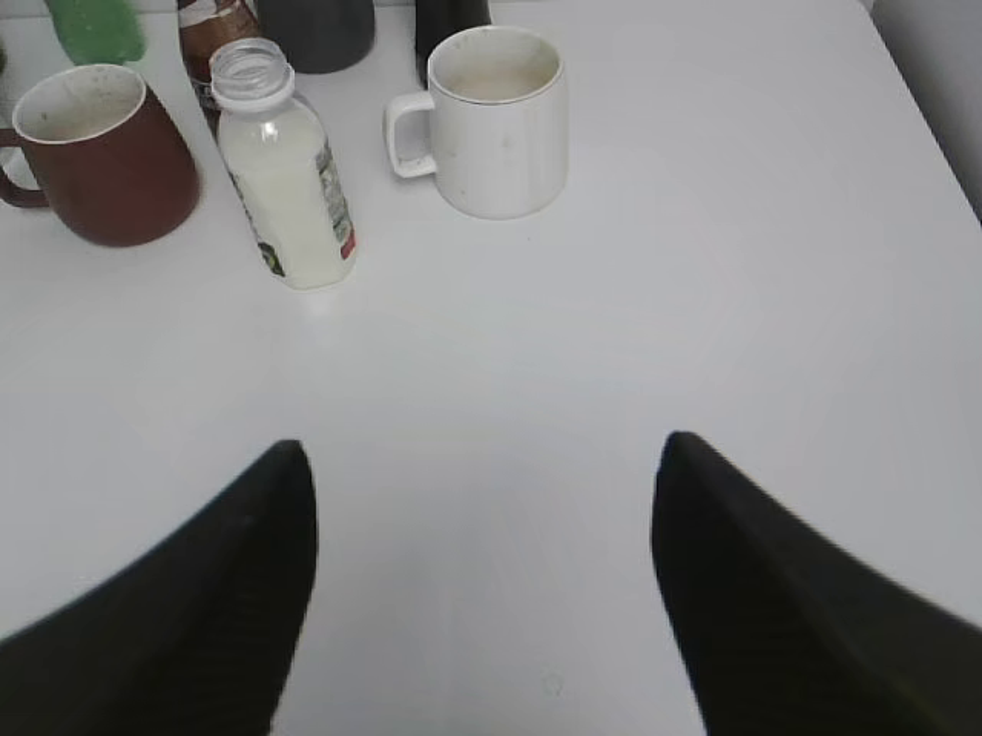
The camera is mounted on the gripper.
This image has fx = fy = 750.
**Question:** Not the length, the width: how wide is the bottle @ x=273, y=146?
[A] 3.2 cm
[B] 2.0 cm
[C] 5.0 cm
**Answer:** C

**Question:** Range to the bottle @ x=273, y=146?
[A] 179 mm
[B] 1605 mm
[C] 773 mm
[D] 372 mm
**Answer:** D

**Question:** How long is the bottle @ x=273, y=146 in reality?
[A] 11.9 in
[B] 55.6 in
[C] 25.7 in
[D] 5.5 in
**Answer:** D

